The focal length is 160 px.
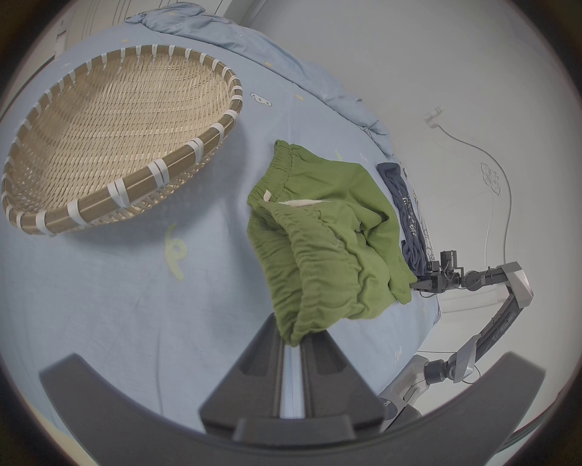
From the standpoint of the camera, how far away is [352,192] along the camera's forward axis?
9.98 inches

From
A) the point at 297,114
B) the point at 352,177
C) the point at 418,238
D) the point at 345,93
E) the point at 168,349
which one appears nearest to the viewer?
the point at 168,349

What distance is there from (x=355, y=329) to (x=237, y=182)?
290 mm

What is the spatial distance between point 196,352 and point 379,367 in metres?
0.348

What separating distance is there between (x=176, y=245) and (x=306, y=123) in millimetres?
388

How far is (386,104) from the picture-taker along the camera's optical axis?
3.881ft

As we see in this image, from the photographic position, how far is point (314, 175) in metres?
0.221

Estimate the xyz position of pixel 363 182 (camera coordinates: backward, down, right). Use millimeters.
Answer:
(-253, -89, 127)

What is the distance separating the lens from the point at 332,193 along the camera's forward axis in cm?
22.8

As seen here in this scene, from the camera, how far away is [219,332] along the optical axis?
12.6cm

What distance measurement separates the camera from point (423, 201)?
0.859 meters

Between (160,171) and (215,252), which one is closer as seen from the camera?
(160,171)

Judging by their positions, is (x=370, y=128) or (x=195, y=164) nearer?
(x=195, y=164)

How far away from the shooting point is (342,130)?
0.482 metres

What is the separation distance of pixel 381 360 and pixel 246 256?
1.161ft

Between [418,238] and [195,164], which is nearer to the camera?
[195,164]

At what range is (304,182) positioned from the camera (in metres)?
0.215

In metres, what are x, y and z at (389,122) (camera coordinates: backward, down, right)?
(-1.145, -1.047, 0.937)

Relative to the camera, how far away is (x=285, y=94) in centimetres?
34.7

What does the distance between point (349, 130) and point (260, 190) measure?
563mm

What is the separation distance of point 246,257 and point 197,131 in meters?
0.168

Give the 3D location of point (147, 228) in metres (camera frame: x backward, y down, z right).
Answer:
(-0.115, -0.004, -0.135)

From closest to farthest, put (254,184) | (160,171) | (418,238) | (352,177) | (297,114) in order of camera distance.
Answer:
(160,171) < (254,184) < (352,177) < (297,114) < (418,238)
